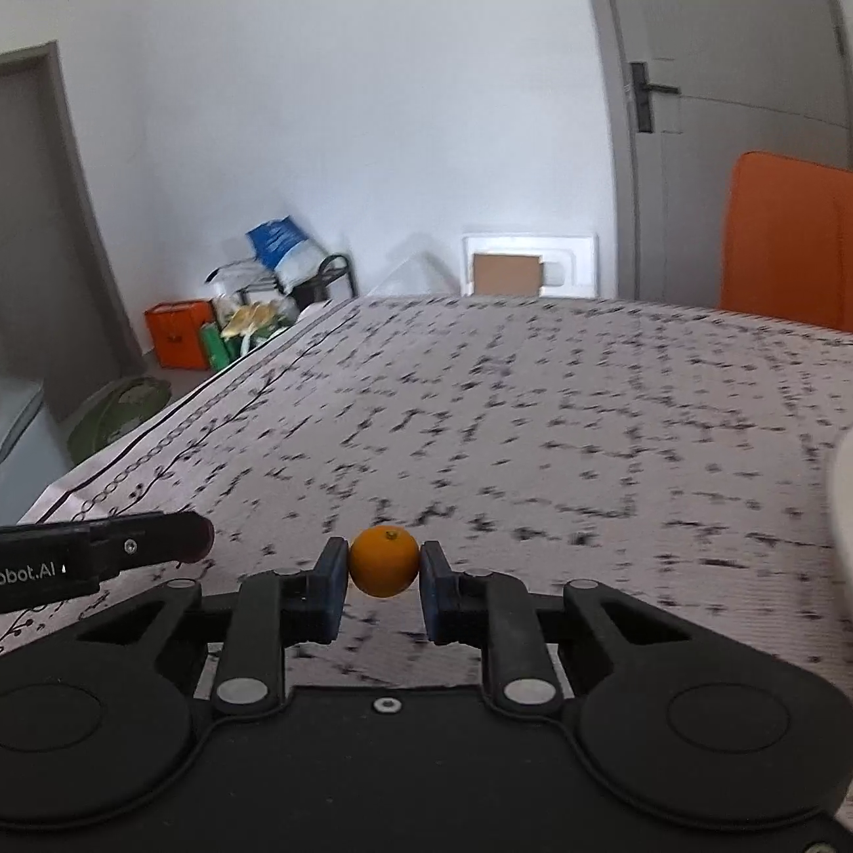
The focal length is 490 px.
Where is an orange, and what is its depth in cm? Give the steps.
Position in the image: (386, 555)
Opposite edges: (384, 526), (384, 598)
Size in pixels = 598 - 526 = 72 px
True size ≈ 1.9 cm
Distance from the camera = focal length · true size / size in pixels = 490 · 1.9 / 72 = 12.9 cm
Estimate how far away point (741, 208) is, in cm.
44.8
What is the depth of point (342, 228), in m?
1.80
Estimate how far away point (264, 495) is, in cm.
25.5
